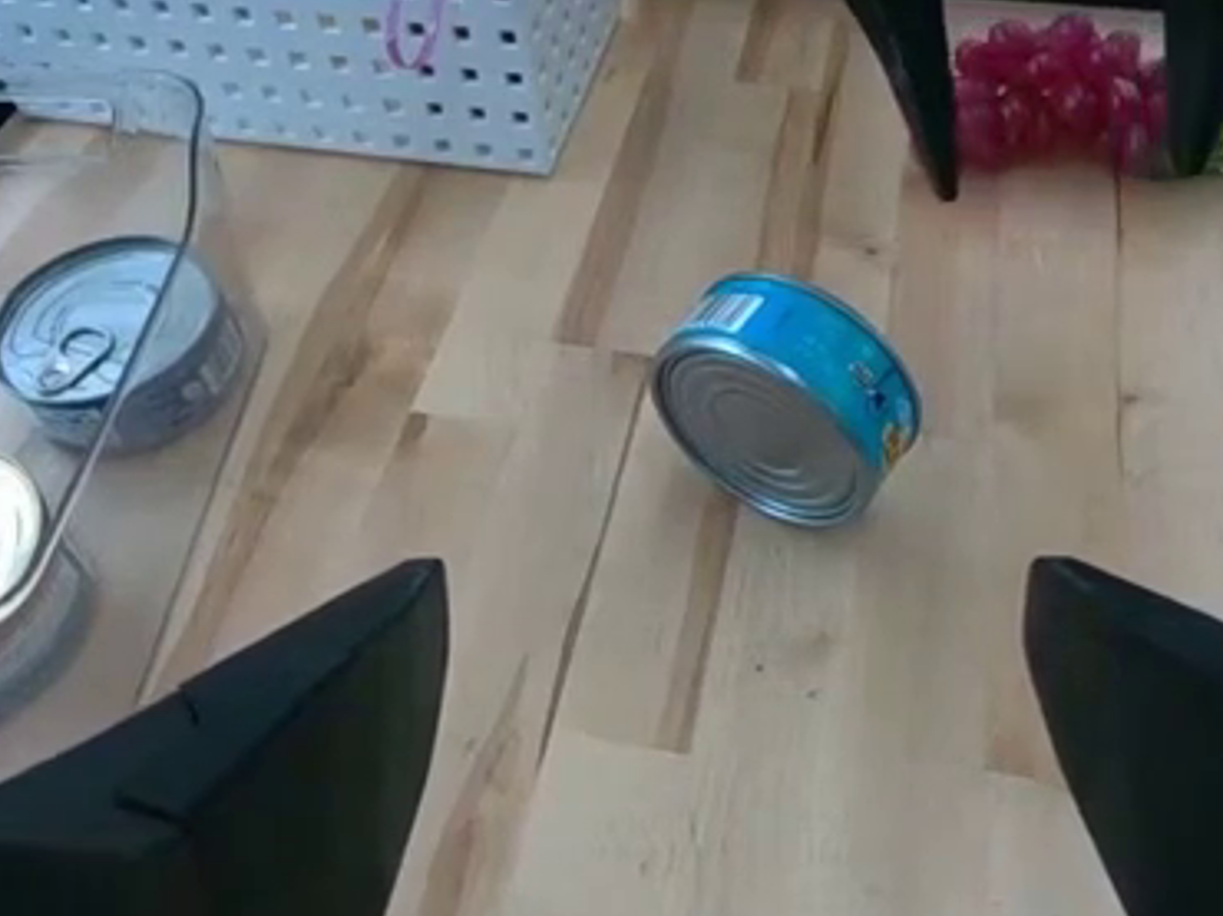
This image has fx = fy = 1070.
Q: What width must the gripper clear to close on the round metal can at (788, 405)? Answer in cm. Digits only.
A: 7.6
